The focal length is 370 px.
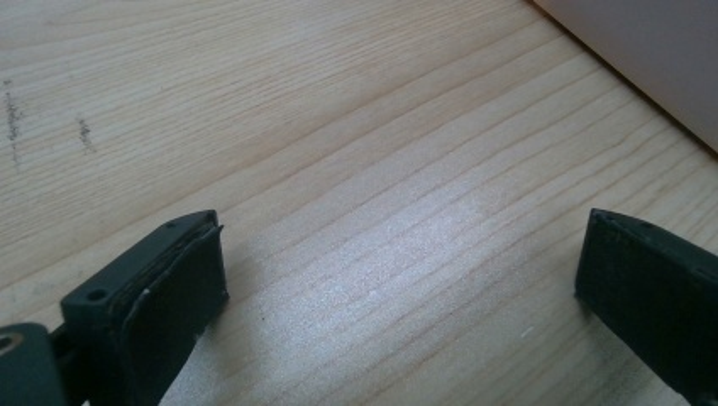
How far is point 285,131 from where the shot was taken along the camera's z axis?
0.406ft

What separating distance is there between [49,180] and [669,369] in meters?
0.167

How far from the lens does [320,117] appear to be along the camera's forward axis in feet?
0.414

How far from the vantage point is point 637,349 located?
7.3 cm

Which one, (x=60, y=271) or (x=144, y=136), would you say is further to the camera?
(x=144, y=136)

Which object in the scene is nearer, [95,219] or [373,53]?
[95,219]

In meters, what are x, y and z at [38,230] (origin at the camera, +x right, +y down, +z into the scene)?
(-0.095, 0.008, 0.108)

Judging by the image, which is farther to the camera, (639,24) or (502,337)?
(639,24)

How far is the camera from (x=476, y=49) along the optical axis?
0.140 metres

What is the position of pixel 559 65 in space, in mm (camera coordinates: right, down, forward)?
(75, -52, 137)

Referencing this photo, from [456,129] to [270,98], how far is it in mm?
66

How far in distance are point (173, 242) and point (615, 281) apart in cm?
8.9

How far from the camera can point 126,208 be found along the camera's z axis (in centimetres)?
11.1

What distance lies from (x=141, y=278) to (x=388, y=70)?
108 millimetres

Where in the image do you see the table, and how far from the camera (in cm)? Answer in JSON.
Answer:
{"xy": [339, 127], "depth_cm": 12.4}

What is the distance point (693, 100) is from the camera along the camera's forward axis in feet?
0.380

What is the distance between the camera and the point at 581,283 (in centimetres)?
9.2

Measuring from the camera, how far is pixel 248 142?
12.2 centimetres
